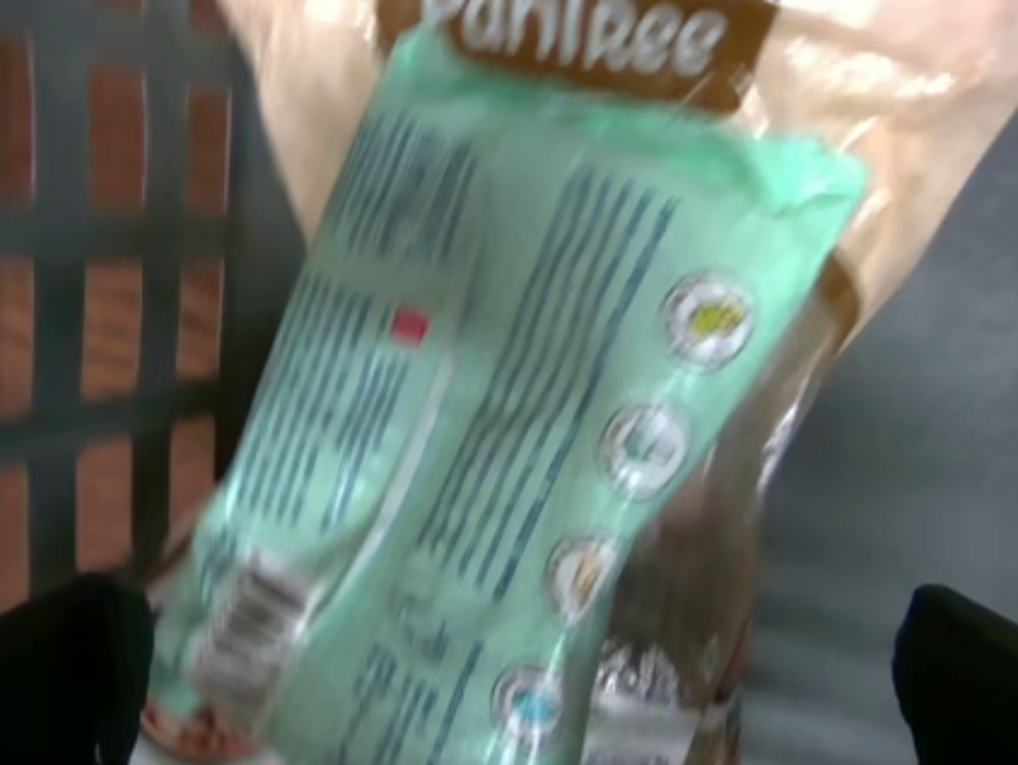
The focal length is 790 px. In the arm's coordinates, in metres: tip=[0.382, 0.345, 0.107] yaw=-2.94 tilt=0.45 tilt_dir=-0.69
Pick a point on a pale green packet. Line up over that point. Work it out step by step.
Pale green packet: pixel (572, 244)
Going straight down, the gripper lands at: (531, 582)
Gap right in the image ≈ 0.001 m
Gap up in the image ≈ 0.046 m
Image right, in the arm's axes = (cos(yaw), sin(yaw)) = (cos(-2.94), sin(-2.94)) = (-0.980, -0.200)
Image up, in the arm's axes = (-sin(yaw), cos(yaw)) = (0.200, -0.980)
Move = gap right × image right + gap up × image up = 0.001 × (-0.980, -0.200) + 0.046 × (0.200, -0.980) = (0.008, -0.045) m
Goal = tip + move = (0.382, 0.345) + (0.008, -0.045) = (0.390, 0.300) m
Length of the move = √(0.008² + (-0.045)²) = 0.046 m
Lined up to begin with (within 0.02 m)? 0.046 ≥ 0.02, so no
